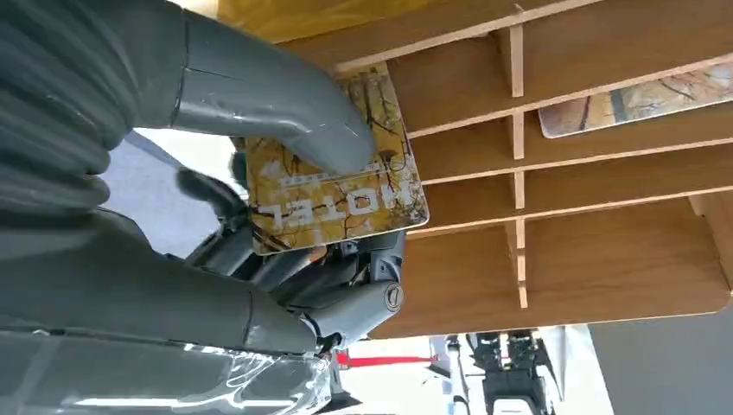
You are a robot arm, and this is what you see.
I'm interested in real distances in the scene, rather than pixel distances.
| spatial distance the spot at x=706, y=344 to the spot at x=500, y=361 | 186.7 cm. |
| viewer distance to the spot at x=706, y=344 | 31.9 cm. |
| depth reading for the spot at x=685, y=347 | 32.4 cm. |
| depth at the spot at x=678, y=328 | 33.3 cm. |
